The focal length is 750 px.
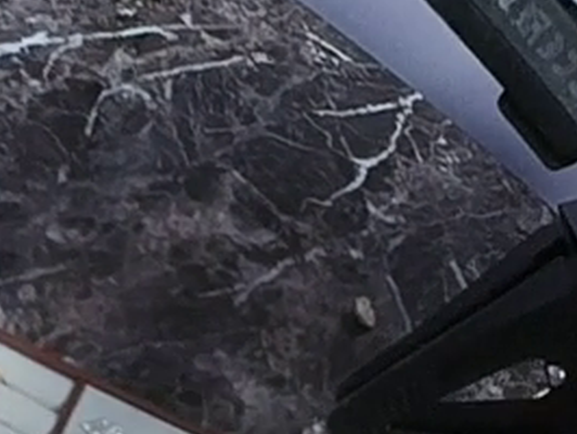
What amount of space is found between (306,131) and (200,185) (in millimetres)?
99

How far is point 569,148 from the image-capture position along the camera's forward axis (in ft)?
0.503

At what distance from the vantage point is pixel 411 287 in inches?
15.24

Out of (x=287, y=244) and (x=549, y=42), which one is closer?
(x=549, y=42)

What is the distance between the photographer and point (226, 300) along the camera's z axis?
1.072 feet

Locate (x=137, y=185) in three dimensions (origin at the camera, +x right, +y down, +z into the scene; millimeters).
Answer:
(-72, -16, 355)

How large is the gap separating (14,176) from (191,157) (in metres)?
0.097

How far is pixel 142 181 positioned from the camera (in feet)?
1.173

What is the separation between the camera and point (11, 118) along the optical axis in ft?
1.153

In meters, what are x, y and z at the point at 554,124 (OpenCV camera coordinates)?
(0.057, -0.021, 0.153)

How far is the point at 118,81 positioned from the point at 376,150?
0.165 meters

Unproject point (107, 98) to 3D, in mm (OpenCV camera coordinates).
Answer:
(-97, -65, 392)

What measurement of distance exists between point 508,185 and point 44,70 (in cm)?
31.6

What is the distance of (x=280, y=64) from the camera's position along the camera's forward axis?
49.1cm

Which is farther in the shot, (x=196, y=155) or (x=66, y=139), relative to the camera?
(x=196, y=155)

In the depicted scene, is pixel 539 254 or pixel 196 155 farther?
pixel 196 155

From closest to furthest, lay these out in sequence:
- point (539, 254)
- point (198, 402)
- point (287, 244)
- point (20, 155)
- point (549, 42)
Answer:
point (549, 42)
point (539, 254)
point (198, 402)
point (20, 155)
point (287, 244)

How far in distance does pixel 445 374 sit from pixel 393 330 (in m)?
0.182

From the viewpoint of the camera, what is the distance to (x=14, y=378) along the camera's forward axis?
23.5 centimetres

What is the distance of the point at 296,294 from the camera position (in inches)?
13.67

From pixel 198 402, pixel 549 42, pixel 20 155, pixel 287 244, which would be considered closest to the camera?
pixel 549 42

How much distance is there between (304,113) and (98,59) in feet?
0.427

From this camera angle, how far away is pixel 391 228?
41.4 cm
